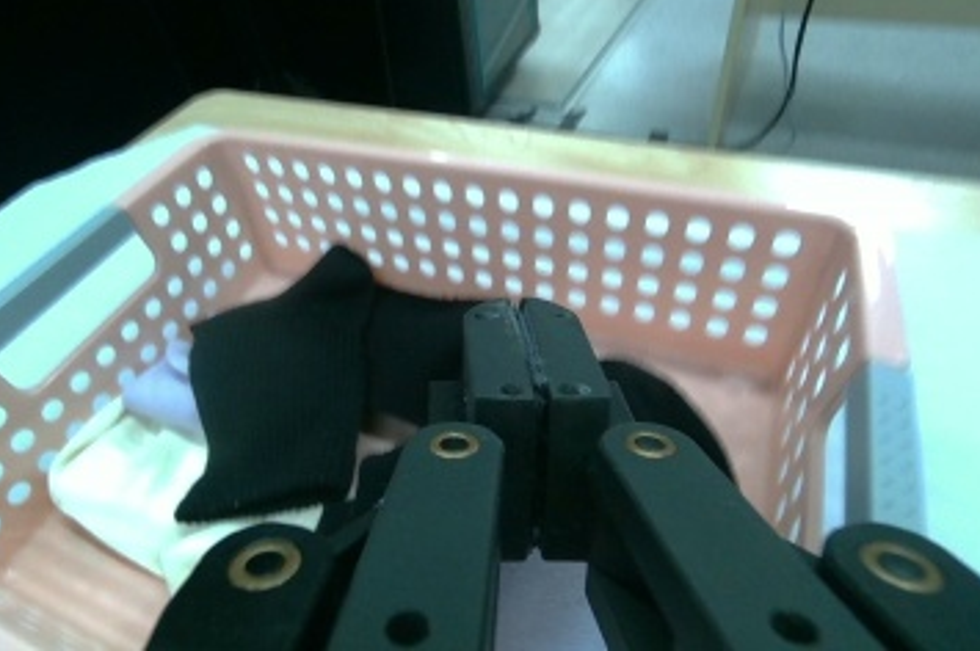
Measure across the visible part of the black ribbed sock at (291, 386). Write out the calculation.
Physical size ~ 7.2 cm
Endpoints: (192, 378), (362, 393)
Size in the image = sqrt((362 - 192)**2 + (393 - 378)**2) = 171 px
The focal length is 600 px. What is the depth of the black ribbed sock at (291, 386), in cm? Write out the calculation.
Depth = focal length * physical size / size in the image = 600 * 7.2 / 171 = 25.3 cm
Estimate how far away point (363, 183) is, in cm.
27.1
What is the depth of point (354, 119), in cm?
48.6
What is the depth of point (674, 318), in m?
0.251
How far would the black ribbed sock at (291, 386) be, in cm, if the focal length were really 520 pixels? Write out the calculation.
Depth = focal length * physical size / size in the image = 520 * 7.2 / 171 = 21.9 cm
